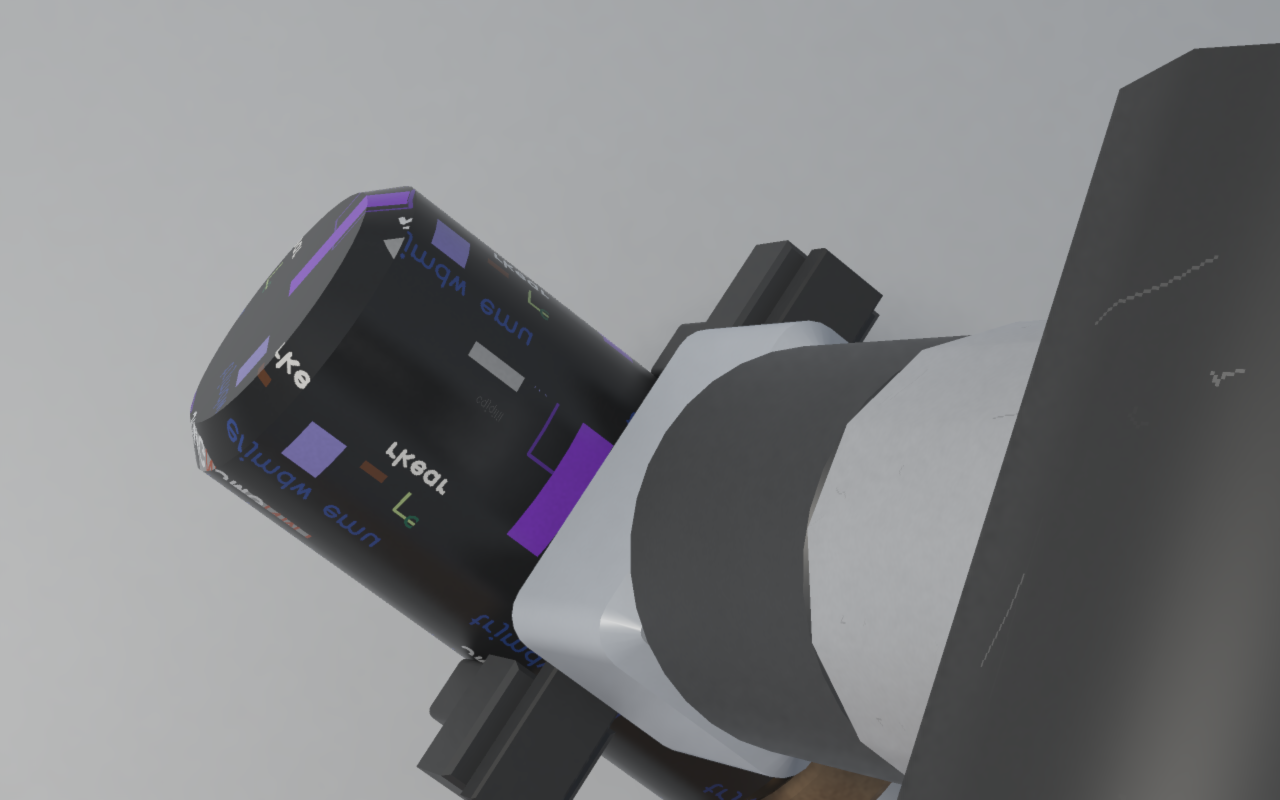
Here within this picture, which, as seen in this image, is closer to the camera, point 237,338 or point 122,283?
point 237,338

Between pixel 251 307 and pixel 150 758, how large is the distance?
0.543ft

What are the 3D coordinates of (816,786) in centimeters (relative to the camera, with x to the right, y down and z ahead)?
(3.2, 7.0, 48.1)

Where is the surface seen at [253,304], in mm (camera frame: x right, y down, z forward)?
(-70, -17, 486)

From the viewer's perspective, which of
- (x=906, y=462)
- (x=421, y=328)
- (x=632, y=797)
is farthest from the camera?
(x=632, y=797)

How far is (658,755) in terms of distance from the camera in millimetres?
478

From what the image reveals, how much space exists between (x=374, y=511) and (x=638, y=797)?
18.2cm

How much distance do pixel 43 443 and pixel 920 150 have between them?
21.9 cm

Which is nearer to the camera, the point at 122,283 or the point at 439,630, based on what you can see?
the point at 439,630

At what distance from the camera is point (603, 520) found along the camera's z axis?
0.416 meters

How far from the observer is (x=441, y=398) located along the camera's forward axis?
1.465ft

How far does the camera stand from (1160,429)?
0.255 metres

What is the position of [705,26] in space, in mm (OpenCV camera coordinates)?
(16, -91, 648)

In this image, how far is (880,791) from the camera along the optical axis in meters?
0.484

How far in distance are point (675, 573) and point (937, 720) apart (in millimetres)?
104

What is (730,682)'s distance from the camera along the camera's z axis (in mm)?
366

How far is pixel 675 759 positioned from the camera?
47.8cm

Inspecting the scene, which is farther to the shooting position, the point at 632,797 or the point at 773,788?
the point at 632,797

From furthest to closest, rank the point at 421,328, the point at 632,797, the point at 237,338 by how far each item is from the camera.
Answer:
the point at 632,797, the point at 237,338, the point at 421,328

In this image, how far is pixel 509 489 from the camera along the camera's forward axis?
45.2 cm

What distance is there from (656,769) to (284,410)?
9.8cm

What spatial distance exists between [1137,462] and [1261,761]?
0.107ft

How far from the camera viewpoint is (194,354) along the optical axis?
24.80 inches
